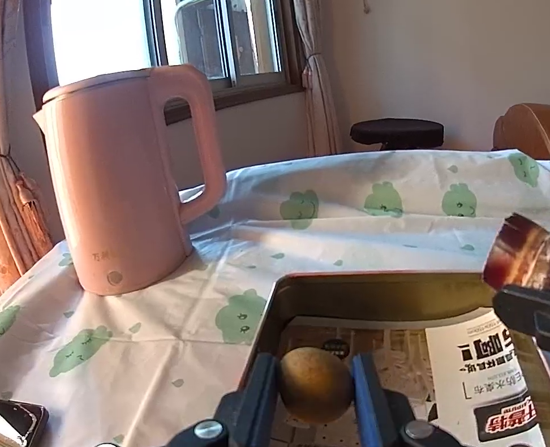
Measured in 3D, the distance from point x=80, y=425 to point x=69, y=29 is 127 cm.
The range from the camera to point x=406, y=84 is 224 cm.
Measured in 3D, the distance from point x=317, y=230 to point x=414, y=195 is 13 cm.
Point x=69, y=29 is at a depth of 92 cm.
